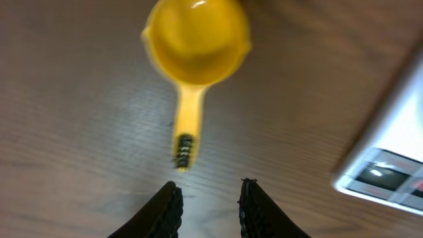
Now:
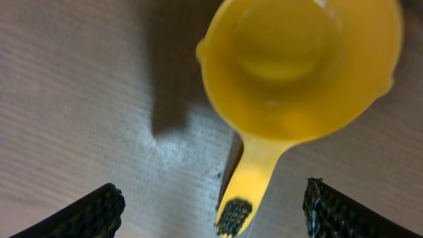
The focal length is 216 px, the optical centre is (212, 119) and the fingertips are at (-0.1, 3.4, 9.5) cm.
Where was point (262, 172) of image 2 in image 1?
[196, 111]
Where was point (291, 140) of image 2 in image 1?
[207, 84]
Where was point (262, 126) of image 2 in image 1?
[189, 79]
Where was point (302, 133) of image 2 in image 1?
[211, 80]
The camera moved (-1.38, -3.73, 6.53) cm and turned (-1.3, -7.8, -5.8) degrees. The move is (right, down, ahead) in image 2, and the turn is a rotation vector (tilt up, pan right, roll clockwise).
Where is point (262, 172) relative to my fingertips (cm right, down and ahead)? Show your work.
In image 1: (196, 111)
Lens distortion: small
With the camera's turn undone = (196, 111) rotated by (1.3, 7.8, 5.8) degrees = (227, 106)
Shift in y = 106 − 172 = -66 px
Pixels from centre = 106 − 119 = -13 px
Depth = (focal length × move down − pixels from centre × move ahead) ÷ shift = (216 × (-3.73) − (-13) × 6.53) ÷ (-66) = (-805.68 − (-84.89)) ÷ (-66) = -720.79 ÷ (-66) = 10.9 cm
Right of the camera = (x − centre x) × depth ÷ focal length = (262 − 212) × 10.9 ÷ 216 = 2.5 cm
Down from the camera = (y − centre y) × depth ÷ focal length = (172 − 119) × 10.9 ÷ 216 = 2.7 cm
From the fingertips = (right, down, depth) − fingertips = (2.5, 2.7, 10.9) − (-0.1, 3.4, 9.5) = (2.6, -0.7, 1.4) cm
Would the fingertips close on that exact spot? no
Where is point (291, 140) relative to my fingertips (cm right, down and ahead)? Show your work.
In image 1: (207, 84)
Lens distortion: small
With the camera's turn undone = (207, 84) rotated by (1.3, 7.8, 5.8) degrees = (240, 80)
Shift in y = 80 − 140 = -60 px
Pixels from centre = 80 − 119 = -39 px
Depth = (focal length × move down − pixels from centre × move ahead) ÷ shift = (216 × (-3.73) − (-39) × 6.53) ÷ (-60) = (-805.68 − (-254.67)) ÷ (-60) = -551.01 ÷ (-60) = 9.2 cm
Right of the camera = (x − centre x) × depth ÷ focal length = (291 − 212) × 9.2 ÷ 216 = 3.4 cm
Down from the camera = (y − centre y) × depth ÷ focal length = (140 − 119) × 9.2 ÷ 216 = 0.9 cm
From the fingertips = (right, down, depth) − fingertips = (3.4, 0.9, 9.2) − (-0.1, 3.4, 9.5) = (3.5, -2.5, -0.3) cm
Would the fingertips close on that exact spot? no
